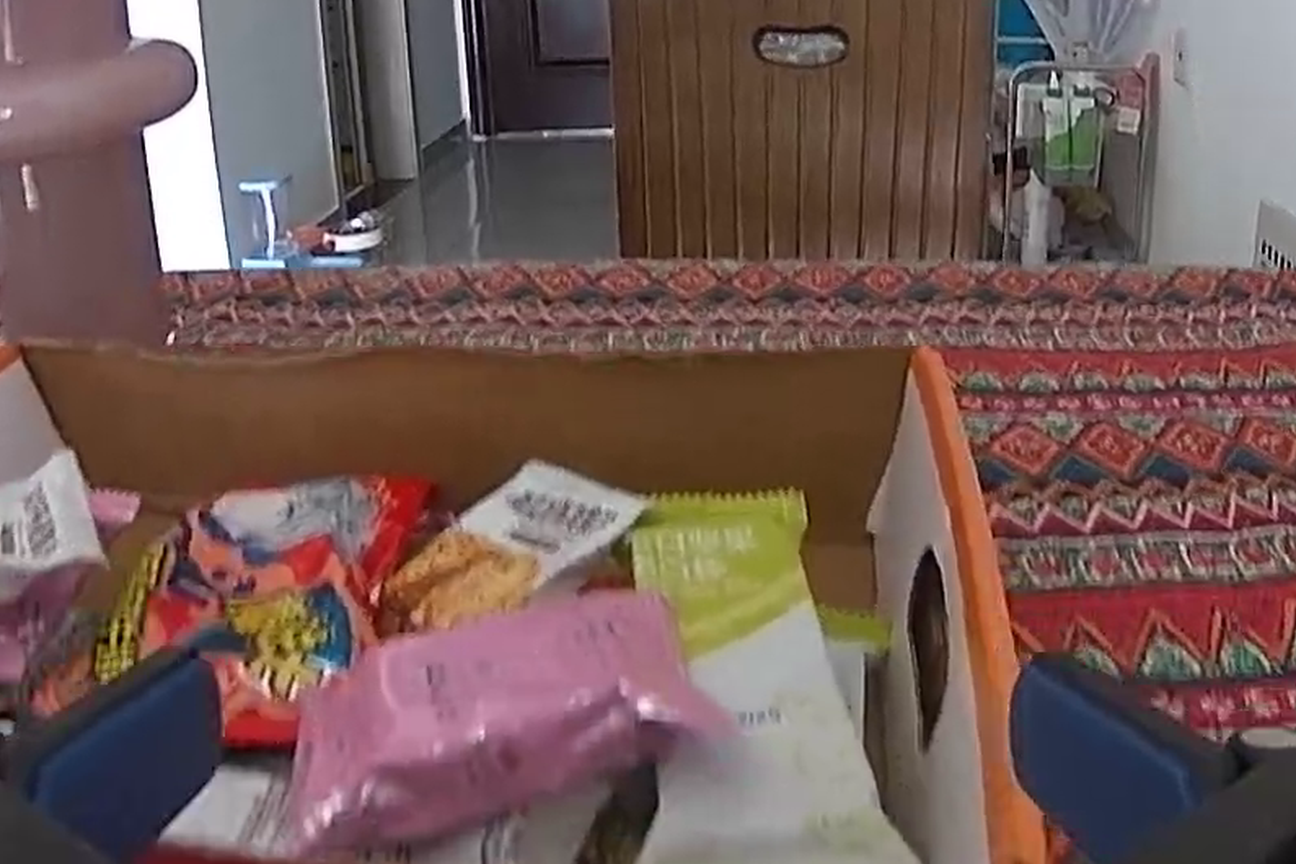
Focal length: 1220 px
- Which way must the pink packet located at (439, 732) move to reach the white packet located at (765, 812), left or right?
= right
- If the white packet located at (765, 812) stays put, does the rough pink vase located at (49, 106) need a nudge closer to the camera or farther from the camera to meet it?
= closer
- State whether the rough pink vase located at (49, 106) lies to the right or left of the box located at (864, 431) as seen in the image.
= left
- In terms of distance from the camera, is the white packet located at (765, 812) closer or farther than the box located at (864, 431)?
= closer
